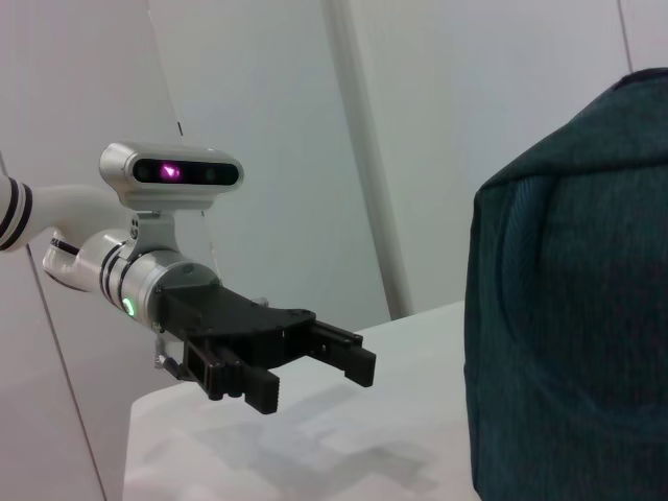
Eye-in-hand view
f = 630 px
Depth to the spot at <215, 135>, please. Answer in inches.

About 47.0 in from the camera.

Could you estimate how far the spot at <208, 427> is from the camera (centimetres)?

About 51.7 cm from the camera.

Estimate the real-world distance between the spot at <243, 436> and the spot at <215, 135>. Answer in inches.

About 31.9 in.

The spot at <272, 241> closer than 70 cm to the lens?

no

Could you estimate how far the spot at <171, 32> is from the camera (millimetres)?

Somewhere near 1185 mm.

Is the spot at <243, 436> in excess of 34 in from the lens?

no

